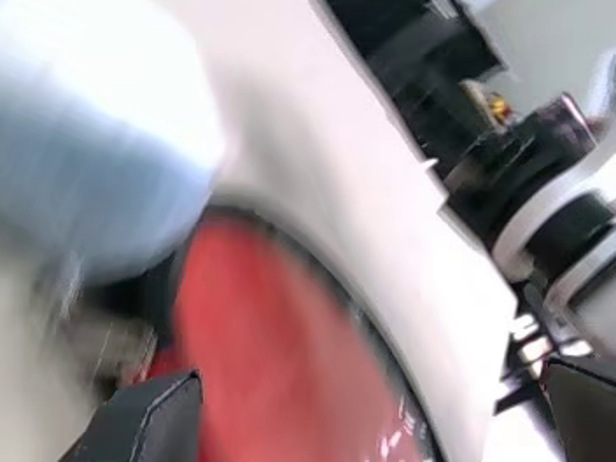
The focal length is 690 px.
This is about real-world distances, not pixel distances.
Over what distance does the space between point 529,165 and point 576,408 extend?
0.239 metres

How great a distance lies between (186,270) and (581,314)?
184mm

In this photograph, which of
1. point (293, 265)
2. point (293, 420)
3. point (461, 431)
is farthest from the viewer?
point (461, 431)

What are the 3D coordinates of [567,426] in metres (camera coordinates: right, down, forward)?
(0.039, 0.029, 0.101)

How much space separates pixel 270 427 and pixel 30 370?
0.275ft

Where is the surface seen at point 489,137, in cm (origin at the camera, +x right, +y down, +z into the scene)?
(8.5, -4.3, 33.2)

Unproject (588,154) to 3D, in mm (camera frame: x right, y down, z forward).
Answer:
(126, -34, 318)

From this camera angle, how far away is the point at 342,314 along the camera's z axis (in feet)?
1.062

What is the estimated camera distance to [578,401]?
0.097m

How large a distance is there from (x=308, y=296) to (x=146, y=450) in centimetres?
23.4

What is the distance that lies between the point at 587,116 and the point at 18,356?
0.270 meters

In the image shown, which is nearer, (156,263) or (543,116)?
(156,263)

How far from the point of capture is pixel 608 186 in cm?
32.0

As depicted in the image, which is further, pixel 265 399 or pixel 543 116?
pixel 543 116

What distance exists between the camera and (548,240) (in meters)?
0.315

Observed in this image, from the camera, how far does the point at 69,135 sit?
0.550 feet

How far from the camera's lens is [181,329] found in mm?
204

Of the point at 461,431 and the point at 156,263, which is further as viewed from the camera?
the point at 461,431

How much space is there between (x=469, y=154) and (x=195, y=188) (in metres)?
0.179

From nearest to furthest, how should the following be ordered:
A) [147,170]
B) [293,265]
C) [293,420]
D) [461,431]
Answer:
1. [147,170]
2. [293,420]
3. [293,265]
4. [461,431]

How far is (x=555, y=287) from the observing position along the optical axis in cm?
31.9

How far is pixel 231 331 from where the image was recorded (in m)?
0.236

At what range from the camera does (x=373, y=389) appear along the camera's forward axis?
12.10 inches
